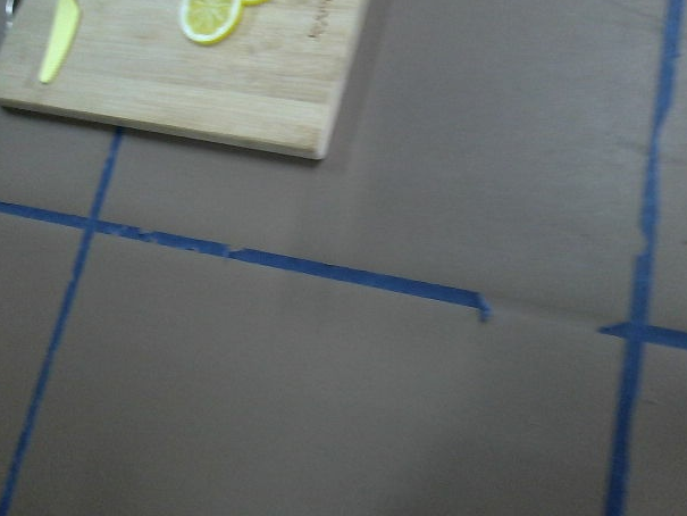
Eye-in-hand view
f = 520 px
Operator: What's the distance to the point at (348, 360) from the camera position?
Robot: 0.34 metres.
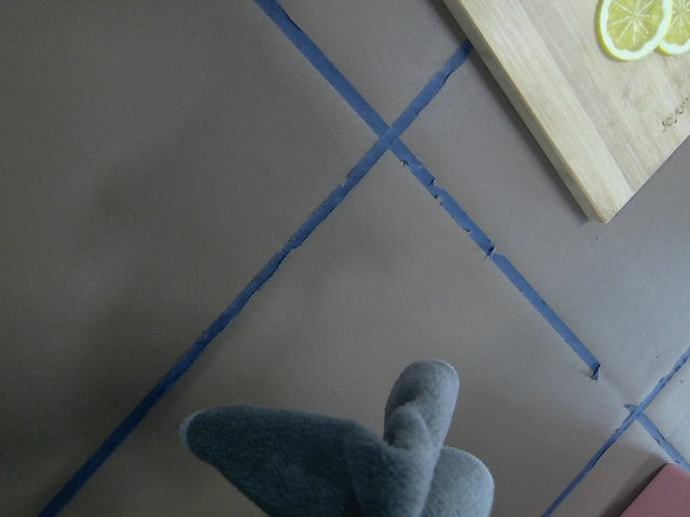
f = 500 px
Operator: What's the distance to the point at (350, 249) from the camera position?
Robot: 0.36 metres.
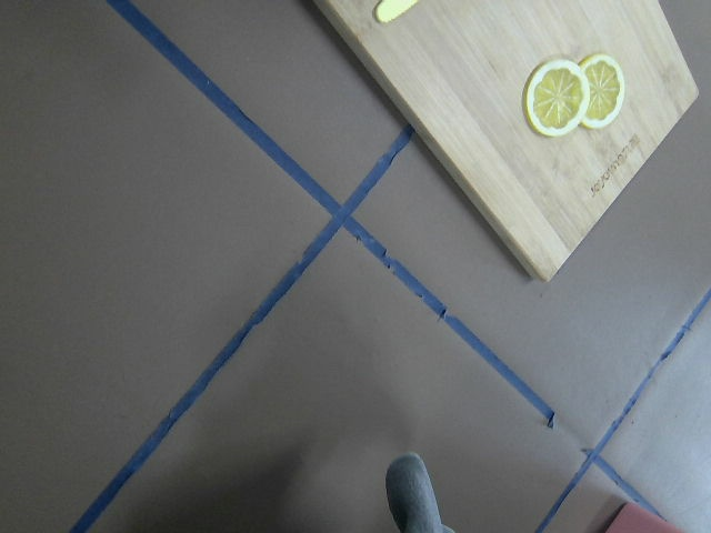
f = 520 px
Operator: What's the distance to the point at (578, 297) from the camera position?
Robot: 0.49 metres.
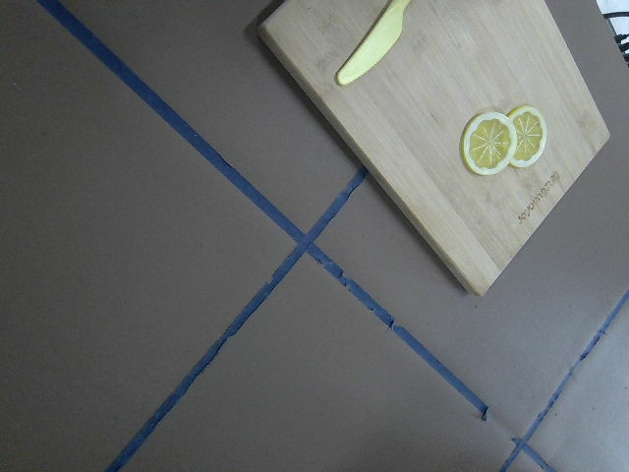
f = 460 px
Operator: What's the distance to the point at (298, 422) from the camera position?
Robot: 0.42 metres.
